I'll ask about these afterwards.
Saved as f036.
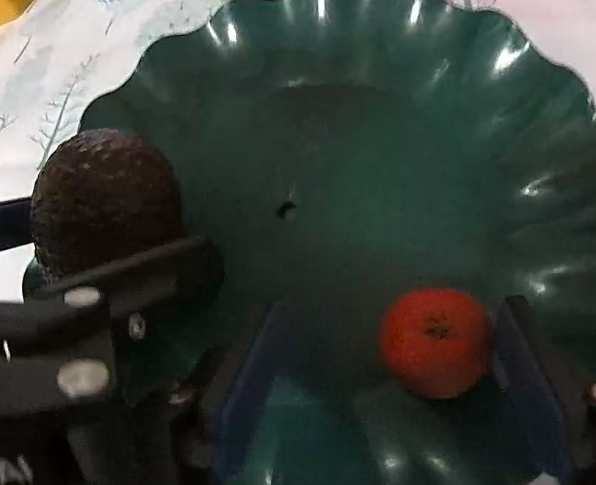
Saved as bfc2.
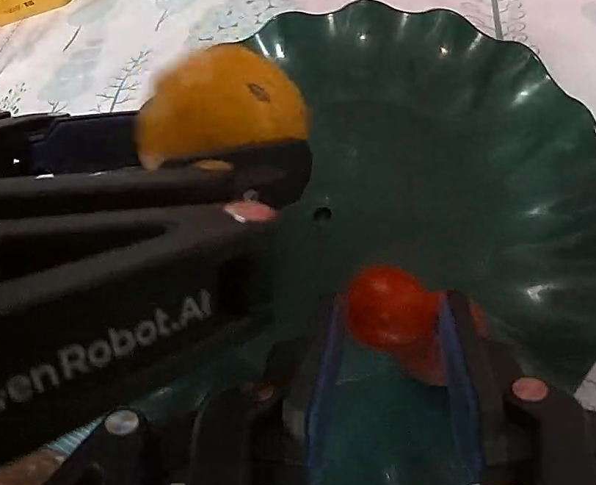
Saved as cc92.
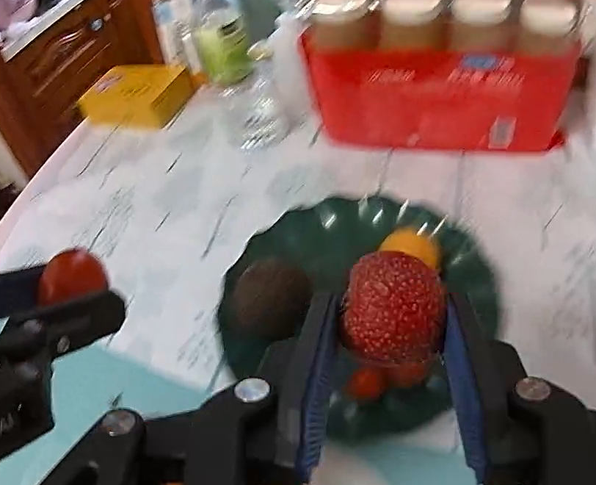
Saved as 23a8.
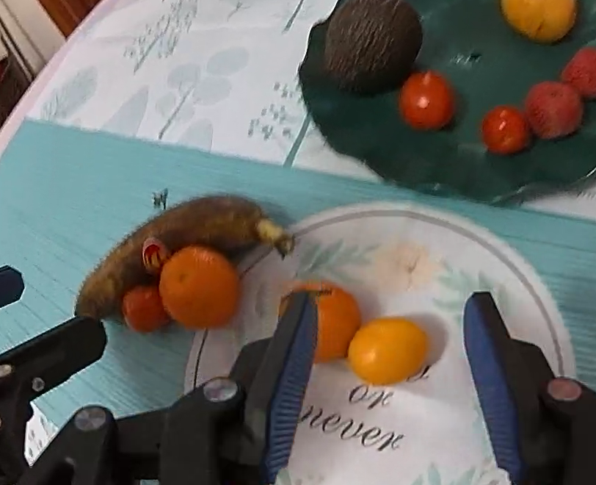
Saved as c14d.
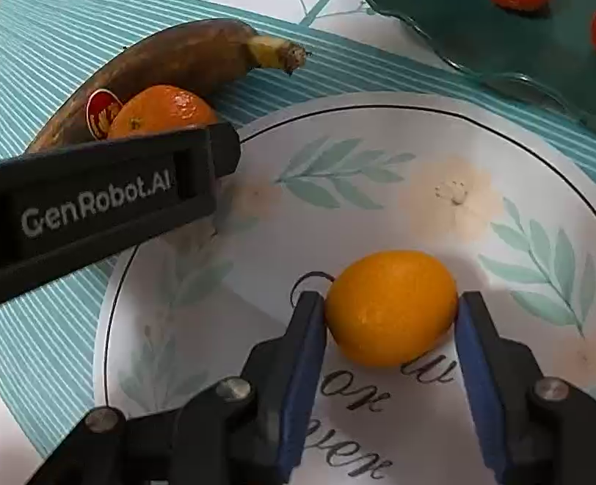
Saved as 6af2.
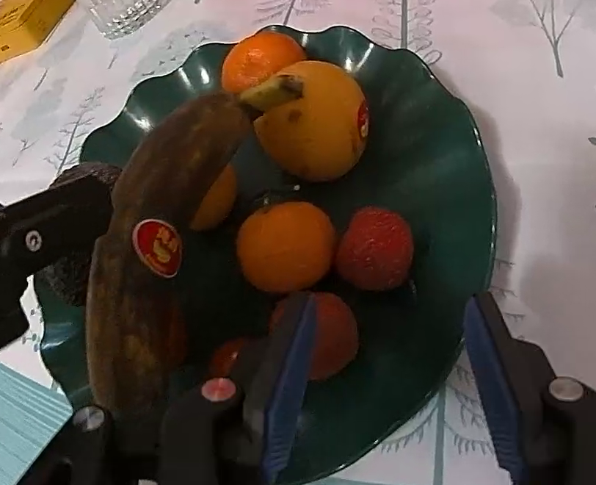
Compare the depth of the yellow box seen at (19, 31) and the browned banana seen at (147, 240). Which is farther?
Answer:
the yellow box
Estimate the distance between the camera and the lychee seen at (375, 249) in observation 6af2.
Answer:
16.5 cm
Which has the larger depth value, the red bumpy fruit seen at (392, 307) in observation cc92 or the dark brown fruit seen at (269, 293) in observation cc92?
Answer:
the dark brown fruit
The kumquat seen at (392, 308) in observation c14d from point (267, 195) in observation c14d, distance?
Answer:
7.2 cm
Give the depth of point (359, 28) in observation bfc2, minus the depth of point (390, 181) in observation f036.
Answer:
5.2 cm
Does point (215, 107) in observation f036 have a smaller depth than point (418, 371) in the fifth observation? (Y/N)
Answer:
N
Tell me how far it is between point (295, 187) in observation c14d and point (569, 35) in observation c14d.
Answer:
12.5 cm
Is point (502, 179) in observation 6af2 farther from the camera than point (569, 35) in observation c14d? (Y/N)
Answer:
Y
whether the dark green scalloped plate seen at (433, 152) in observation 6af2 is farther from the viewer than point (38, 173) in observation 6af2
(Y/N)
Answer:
N
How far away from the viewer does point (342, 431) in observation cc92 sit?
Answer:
31.5 cm
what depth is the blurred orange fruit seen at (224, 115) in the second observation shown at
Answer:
10.9 cm
